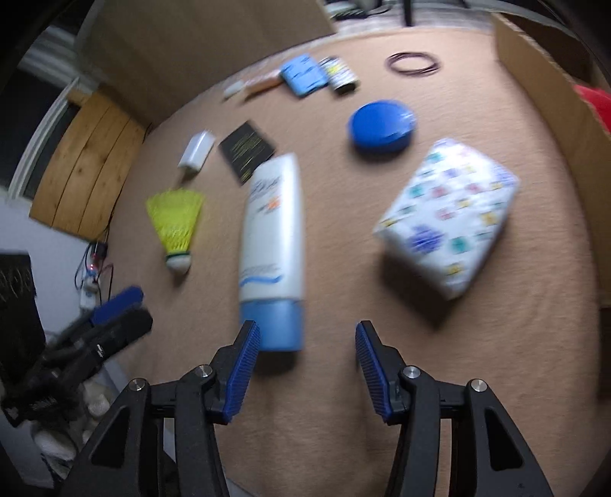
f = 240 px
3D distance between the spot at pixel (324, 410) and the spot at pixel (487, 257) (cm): 13.5
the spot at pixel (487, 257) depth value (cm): 10.5
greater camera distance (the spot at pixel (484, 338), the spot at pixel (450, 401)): spot at pixel (484, 338)
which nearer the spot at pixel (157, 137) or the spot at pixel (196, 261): spot at pixel (196, 261)
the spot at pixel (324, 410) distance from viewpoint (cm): 12.9
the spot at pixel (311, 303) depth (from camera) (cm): 15.1
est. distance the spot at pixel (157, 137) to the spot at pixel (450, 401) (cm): 68.3
